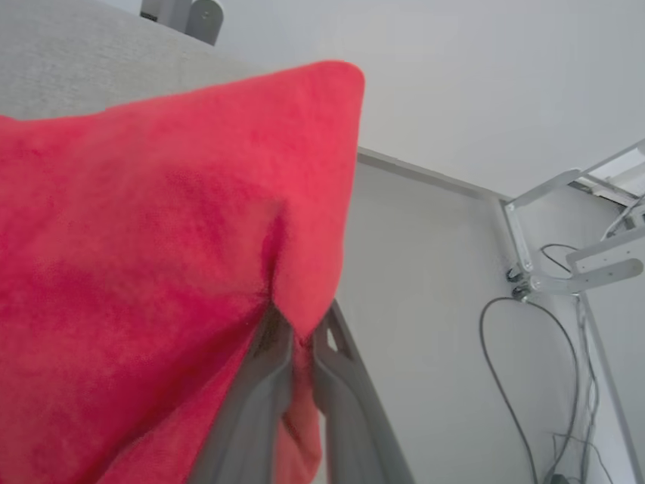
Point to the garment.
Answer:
[64,268]

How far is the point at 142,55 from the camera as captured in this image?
265 mm

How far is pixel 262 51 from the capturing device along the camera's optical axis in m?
0.57

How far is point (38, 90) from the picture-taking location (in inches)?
8.10

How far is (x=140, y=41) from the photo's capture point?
26.9cm

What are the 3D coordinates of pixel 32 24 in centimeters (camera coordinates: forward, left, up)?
(22.2, 18.9, 14.3)

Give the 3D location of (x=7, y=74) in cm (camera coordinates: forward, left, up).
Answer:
(19.8, 18.3, 9.8)

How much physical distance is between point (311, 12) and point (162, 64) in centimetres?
33.7

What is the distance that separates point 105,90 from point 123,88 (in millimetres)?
13

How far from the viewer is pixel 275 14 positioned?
1.707 feet

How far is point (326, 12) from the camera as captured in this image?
1.731ft

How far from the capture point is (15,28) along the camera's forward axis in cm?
21.4

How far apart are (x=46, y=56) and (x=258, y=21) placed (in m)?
0.38

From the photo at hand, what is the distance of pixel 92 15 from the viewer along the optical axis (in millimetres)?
253

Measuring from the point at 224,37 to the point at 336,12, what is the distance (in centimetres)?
16.9
